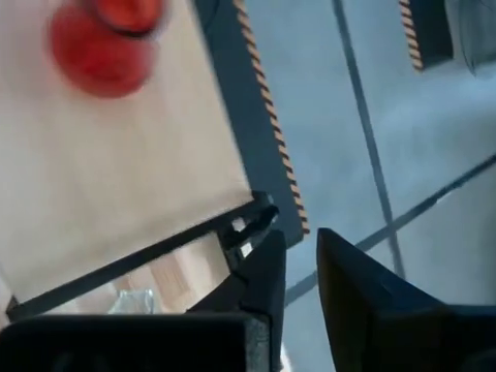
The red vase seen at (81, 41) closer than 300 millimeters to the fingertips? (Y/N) Y
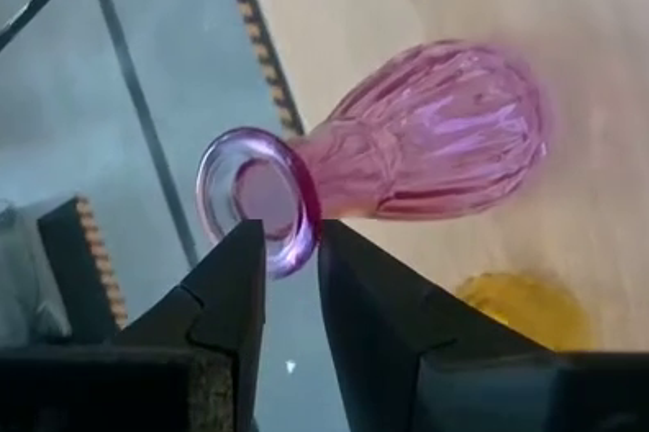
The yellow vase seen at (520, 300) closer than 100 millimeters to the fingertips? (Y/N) N
